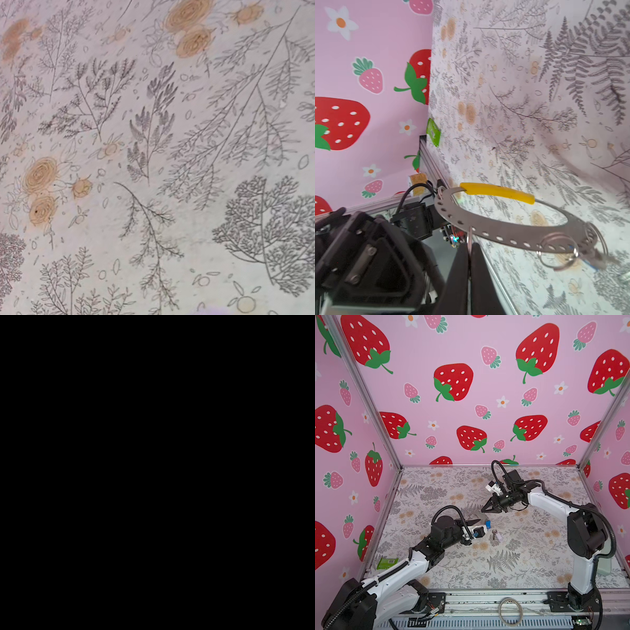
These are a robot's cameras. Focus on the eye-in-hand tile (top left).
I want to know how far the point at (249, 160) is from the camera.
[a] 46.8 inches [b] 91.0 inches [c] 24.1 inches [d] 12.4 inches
d
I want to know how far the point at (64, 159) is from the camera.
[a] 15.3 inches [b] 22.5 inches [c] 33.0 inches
a
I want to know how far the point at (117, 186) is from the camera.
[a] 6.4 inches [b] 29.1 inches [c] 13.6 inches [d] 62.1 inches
c
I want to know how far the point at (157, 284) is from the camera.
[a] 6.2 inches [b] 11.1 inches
b
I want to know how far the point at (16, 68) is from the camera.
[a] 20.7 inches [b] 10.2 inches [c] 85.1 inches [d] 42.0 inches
a
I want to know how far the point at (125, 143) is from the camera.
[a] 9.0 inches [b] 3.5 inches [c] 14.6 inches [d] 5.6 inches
c
